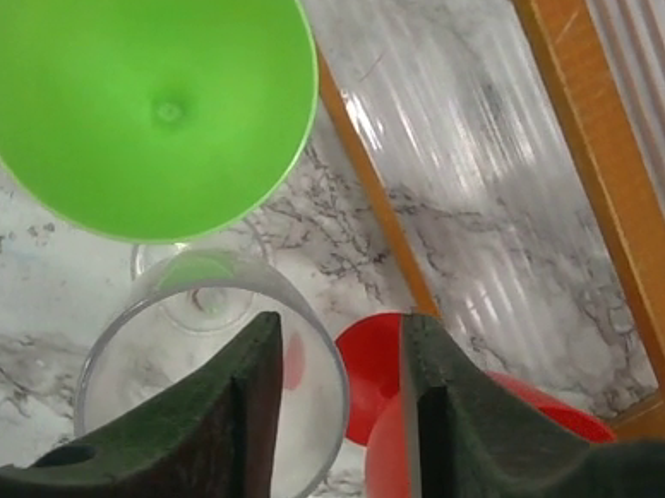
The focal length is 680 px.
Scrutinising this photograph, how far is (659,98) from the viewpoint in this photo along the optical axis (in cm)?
37.7

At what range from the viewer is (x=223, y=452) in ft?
0.284

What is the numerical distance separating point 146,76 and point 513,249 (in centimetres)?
21.6

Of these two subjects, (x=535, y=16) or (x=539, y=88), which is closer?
(x=535, y=16)

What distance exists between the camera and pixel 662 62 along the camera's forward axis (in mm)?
374

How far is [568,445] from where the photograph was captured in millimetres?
75

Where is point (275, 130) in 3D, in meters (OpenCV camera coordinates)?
(-0.017, -0.035, 0.201)

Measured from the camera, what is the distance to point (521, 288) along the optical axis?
0.375 m

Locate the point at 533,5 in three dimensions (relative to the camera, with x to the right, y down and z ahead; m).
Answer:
(0.059, -0.071, 0.193)

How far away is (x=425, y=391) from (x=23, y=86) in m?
0.140

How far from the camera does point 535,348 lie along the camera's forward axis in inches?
15.01

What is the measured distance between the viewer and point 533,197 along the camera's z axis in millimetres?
370

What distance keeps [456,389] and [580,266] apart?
1.017 feet

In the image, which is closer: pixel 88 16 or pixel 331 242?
pixel 88 16

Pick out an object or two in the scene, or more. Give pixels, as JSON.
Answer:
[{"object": "clear wine glass", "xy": [173, 360]}, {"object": "red glass", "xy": [374, 373]}, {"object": "green glass", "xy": [144, 69]}]

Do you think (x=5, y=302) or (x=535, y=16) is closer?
(x=535, y=16)

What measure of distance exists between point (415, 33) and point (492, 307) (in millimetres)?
154

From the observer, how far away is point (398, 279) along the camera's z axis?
360 millimetres
